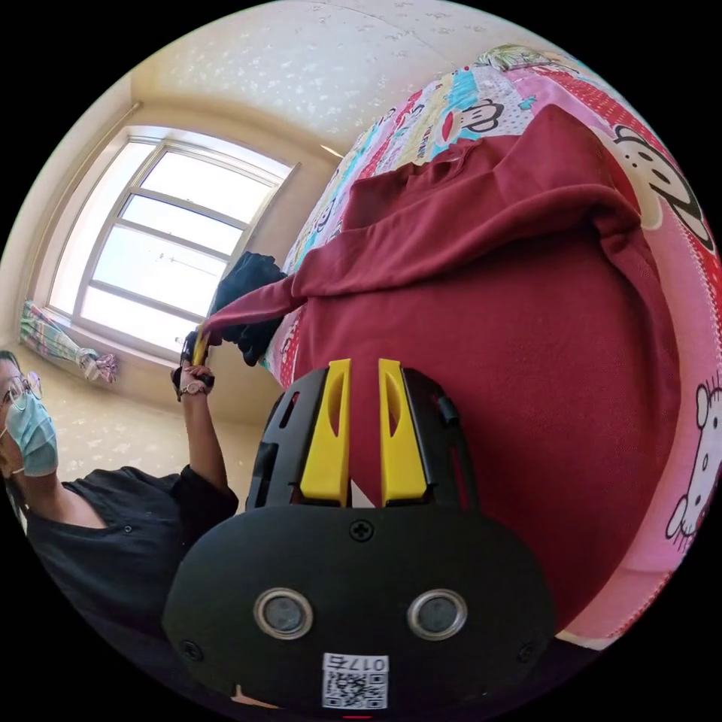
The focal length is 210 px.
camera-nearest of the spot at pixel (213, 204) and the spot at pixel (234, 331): The spot at pixel (234, 331).
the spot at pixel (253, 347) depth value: 0.79 meters.
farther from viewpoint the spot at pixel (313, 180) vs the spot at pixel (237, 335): The spot at pixel (313, 180).
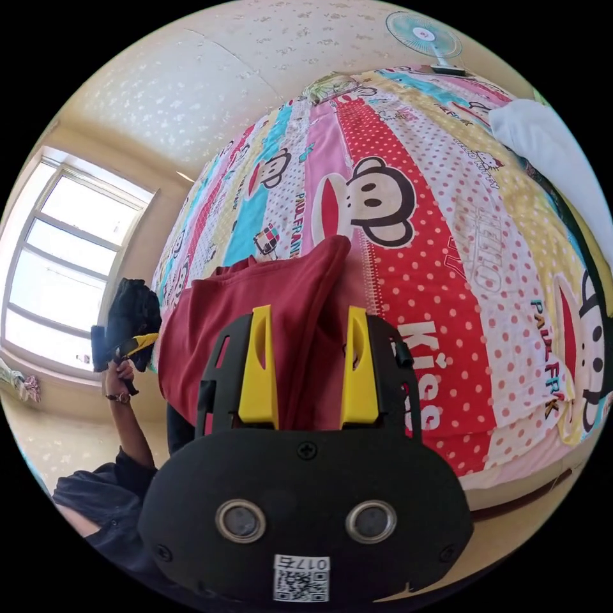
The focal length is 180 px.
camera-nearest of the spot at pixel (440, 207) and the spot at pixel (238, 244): The spot at pixel (440, 207).
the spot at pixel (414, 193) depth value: 0.21 meters.
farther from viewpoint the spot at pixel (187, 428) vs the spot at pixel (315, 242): The spot at pixel (187, 428).
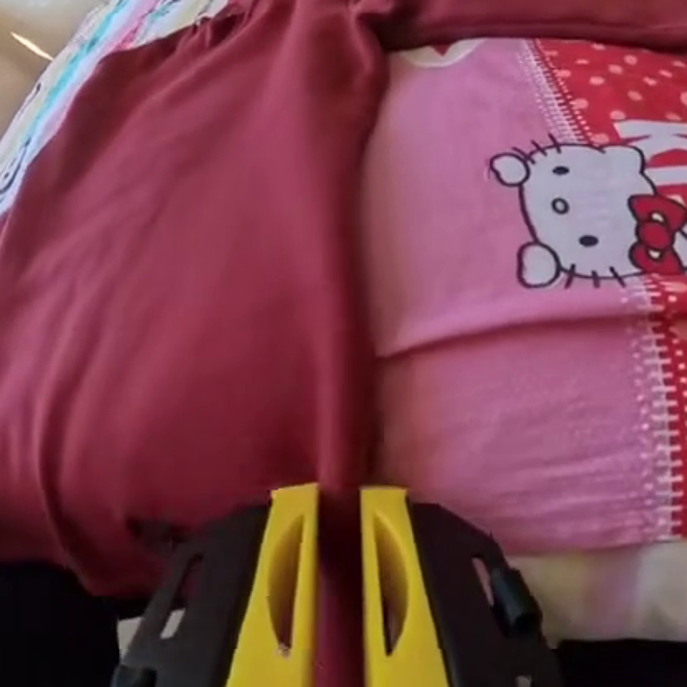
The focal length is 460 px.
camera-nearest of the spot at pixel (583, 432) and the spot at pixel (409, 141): The spot at pixel (583, 432).
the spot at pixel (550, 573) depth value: 0.14 meters.
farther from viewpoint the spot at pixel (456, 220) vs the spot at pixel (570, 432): The spot at pixel (456, 220).
